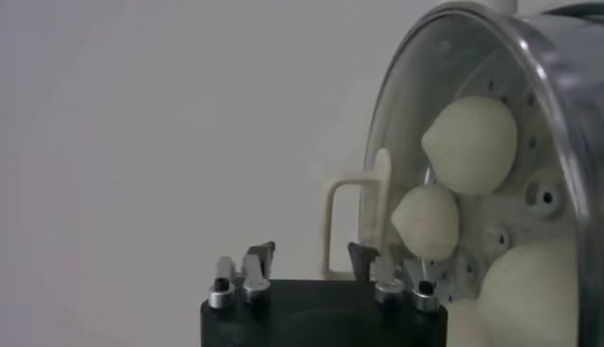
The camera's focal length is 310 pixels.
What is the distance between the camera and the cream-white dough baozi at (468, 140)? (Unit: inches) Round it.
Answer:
8 inches
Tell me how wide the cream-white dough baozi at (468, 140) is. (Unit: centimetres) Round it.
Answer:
6 centimetres
